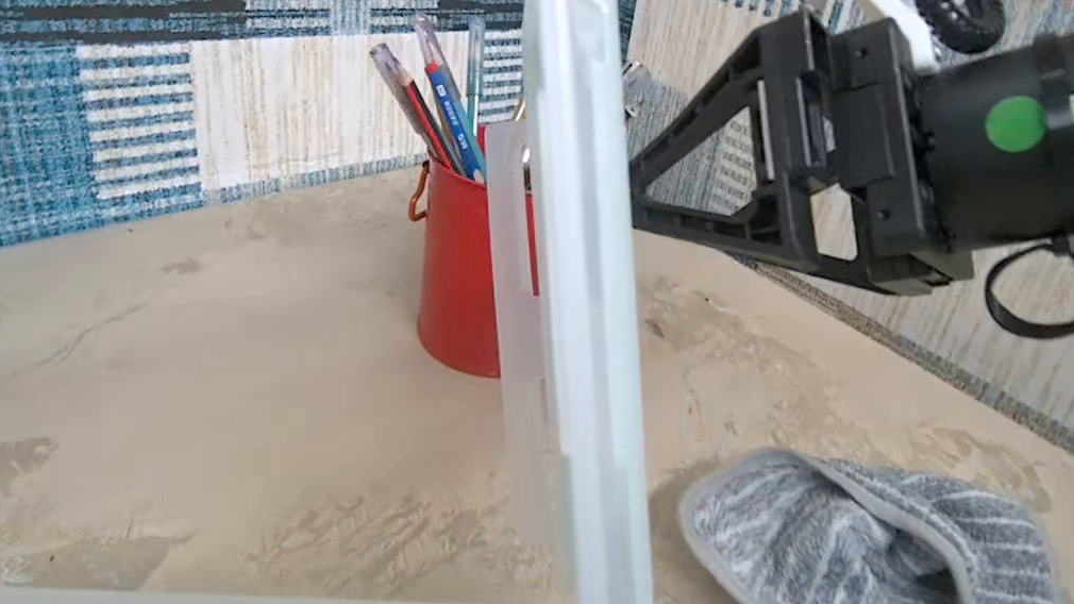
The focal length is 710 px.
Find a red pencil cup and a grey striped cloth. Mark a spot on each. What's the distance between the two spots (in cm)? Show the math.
Red pencil cup: at (457, 301), depth ≈ 40.9 cm
Grey striped cloth: at (883, 571), depth ≈ 33.3 cm
Gap in the image plane ≈ 24.2 cm
Depth gap = 40.9 - 33.3 = 7.6 cm
Total distance = √(gap in the image plane² + depth gap²) = √(24.2² + 7.6²) = 25.4 cm
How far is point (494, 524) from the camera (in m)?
0.333
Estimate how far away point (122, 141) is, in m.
0.507
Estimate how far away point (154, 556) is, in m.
0.289
